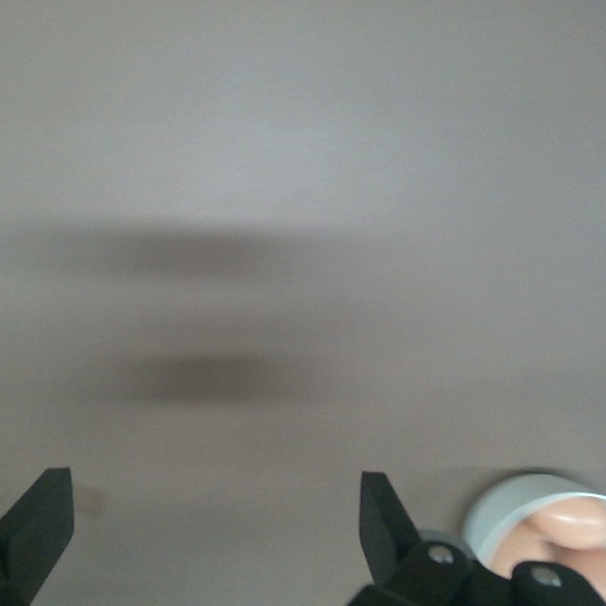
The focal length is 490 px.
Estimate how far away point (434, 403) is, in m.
0.345
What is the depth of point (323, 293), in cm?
32.8
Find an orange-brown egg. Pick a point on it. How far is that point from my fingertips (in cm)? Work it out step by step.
Where the fingertips would meet: at (222, 482), depth ≈ 16.4 cm
Orange-brown egg: at (577, 523), depth ≈ 32.2 cm
Ahead = object depth − fingertip depth = 32.2 − 16.4 = 15.8 cm
Right of the fingertips ≈ 22.6 cm
Down from the fingertips ≈ 8.6 cm
Distance = √(ahead² + right² + down²) = √(15.8² + 22.6² + 8.6²) = 28.9 cm
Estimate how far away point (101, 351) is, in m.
0.330
